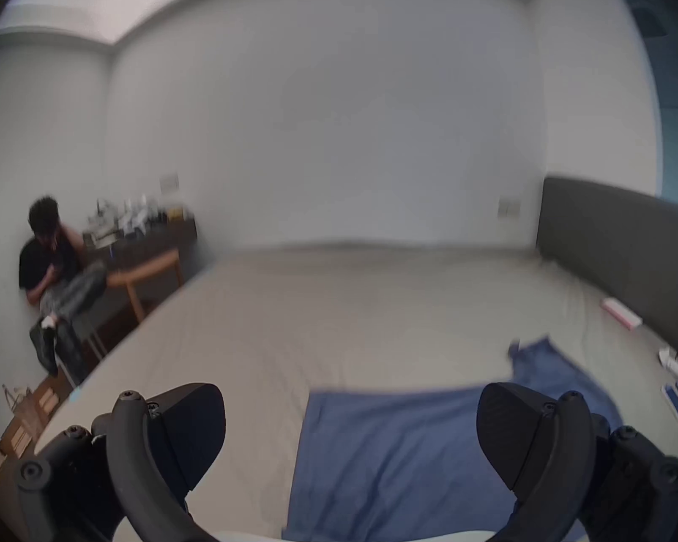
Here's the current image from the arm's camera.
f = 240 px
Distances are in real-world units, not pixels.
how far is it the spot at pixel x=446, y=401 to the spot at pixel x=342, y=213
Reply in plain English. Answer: Just about 109.9 centimeters.
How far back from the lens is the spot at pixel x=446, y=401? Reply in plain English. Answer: It's 41.6 centimeters away.
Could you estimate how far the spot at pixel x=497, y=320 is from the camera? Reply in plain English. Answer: Roughly 64.8 centimeters from the viewpoint.
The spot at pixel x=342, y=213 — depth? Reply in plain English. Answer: Depth: 131.8 centimeters.
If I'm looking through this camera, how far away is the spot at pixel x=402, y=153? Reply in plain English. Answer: About 116.5 centimeters from the camera.
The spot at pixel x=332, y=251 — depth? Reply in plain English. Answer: 130.4 centimeters, roughly.
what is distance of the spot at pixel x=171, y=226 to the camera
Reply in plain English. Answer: Looks like 117.7 centimeters.
